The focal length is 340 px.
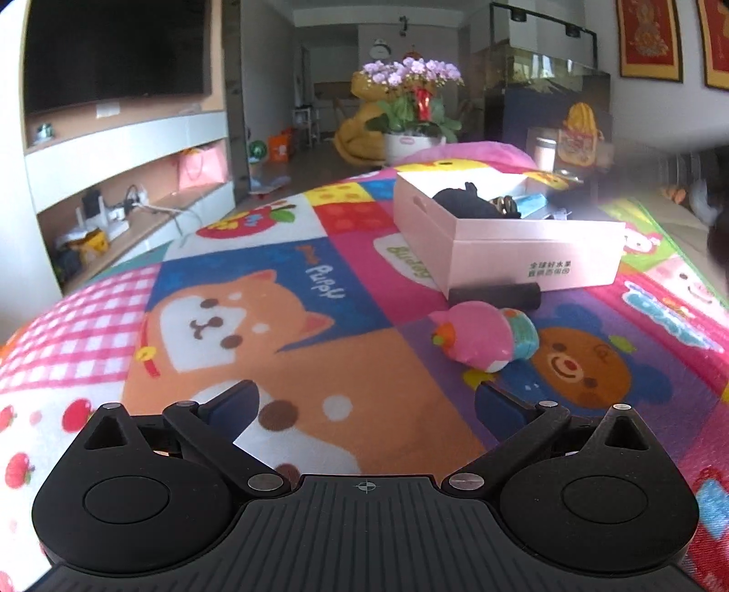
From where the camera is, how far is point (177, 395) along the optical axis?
0.18 metres

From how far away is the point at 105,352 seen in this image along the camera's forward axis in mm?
203

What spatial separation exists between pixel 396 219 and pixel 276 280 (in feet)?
0.58

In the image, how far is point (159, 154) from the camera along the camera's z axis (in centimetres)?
132.1

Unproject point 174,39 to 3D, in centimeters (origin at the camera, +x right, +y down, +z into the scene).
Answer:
(-107.9, -147.0, 126.2)

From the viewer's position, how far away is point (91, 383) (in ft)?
0.57

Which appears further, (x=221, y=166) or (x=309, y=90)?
(x=309, y=90)

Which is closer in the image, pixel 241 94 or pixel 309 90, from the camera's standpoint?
pixel 241 94

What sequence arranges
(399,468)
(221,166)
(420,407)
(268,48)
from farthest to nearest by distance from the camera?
1. (268,48)
2. (221,166)
3. (420,407)
4. (399,468)

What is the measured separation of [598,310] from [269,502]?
294 mm

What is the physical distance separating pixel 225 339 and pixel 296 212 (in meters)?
0.25

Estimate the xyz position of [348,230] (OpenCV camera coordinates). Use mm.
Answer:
(-20, -82, 395)

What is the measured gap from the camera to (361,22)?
401.8cm

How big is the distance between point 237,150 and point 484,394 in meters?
2.64

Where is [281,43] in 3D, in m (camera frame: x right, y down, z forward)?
(-1.180, -3.607, 3.667)

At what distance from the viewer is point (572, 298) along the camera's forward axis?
264 mm

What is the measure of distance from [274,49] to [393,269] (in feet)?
15.59

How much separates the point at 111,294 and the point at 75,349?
3.34 inches

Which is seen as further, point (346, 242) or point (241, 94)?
point (241, 94)

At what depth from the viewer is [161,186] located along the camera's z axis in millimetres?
1724

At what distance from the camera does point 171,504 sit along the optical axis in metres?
0.05

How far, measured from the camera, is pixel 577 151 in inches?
62.99

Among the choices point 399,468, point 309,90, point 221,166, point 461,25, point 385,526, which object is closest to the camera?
point 385,526
